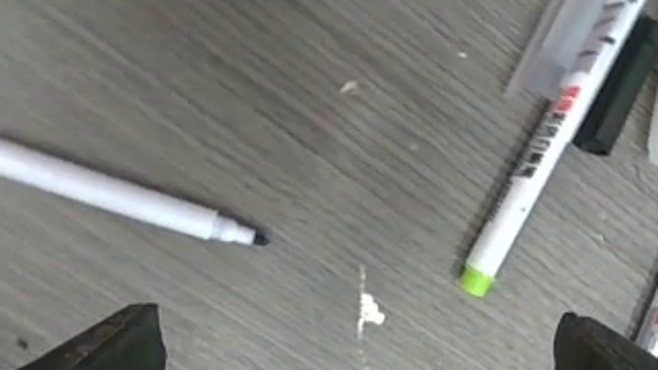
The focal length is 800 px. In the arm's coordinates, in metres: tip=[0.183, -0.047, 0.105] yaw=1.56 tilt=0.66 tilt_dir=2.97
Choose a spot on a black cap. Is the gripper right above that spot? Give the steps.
Black cap: pixel (642, 52)
Spot straight below the gripper: (319, 220)
Offset right in the image ≈ 0.091 m
Offset up in the image ≈ 0.051 m
Image right, in the arm's axes = (cos(yaw), sin(yaw)) = (cos(1.56), sin(1.56)) = (0.011, 1.000)
Image up, in the arm's axes = (-sin(yaw), cos(yaw)) = (-1.000, 0.011)
Move = offset right × image right + offset up × image up = 0.091 × (0.011, 1.000) + 0.051 × (-1.000, 0.011) = (-0.050, 0.092) m
Target = tip + move = (0.183, -0.047) + (-0.050, 0.092) = (0.133, 0.045) m
Length of the move = √((-0.050)² + 0.092²) = 0.105 m
Lined up (within 0.02 m)? 0.105 ≥ 0.02, so no
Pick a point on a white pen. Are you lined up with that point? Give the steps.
White pen: pixel (624, 1)
Spot straight below the gripper: (319, 220)
Offset right in the image ≈ 0.085 m
Offset up in the image ≈ 0.065 m
Image right, in the arm's axes = (cos(yaw), sin(yaw)) = (cos(1.56), sin(1.56)) = (0.011, 1.000)
Image up, in the arm's axes = (-sin(yaw), cos(yaw)) = (-1.000, 0.011)
Move = offset right × image right + offset up × image up = 0.085 × (0.011, 1.000) + 0.065 × (-1.000, 0.011) = (-0.064, 0.086) m
Target = tip + move = (0.183, -0.047) + (-0.064, 0.086) = (0.119, 0.039) m
Length of the move = √((-0.064)² + 0.086²) = 0.107 m
Lined up (within 0.02 m)? 0.107 ≥ 0.02, so no
